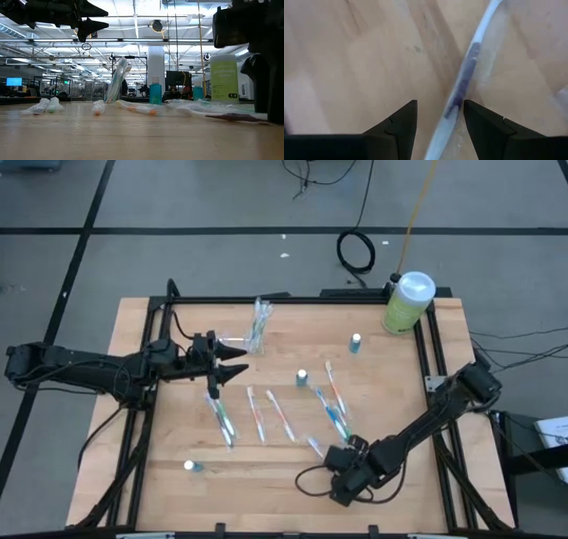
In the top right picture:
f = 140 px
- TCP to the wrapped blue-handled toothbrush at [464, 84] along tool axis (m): 0.011
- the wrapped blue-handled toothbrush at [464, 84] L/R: right
